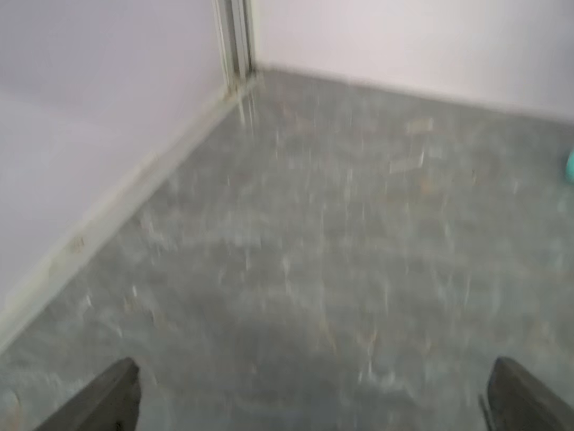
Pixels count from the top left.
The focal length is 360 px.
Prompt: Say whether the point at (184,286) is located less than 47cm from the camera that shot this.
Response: yes

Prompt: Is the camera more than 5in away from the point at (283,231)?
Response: yes

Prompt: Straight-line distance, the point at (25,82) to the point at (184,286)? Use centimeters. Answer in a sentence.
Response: The Euclidean distance from the point at (25,82) to the point at (184,286) measures 18.6cm.

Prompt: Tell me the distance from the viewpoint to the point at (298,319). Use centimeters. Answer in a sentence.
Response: The point at (298,319) sits 23.8cm from the camera.

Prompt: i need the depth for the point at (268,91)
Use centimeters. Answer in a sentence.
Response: Relative to the camera, the point at (268,91) sits at a depth of 43.2cm.

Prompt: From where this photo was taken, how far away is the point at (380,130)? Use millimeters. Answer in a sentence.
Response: The point at (380,130) appears at a camera distance of 370mm.

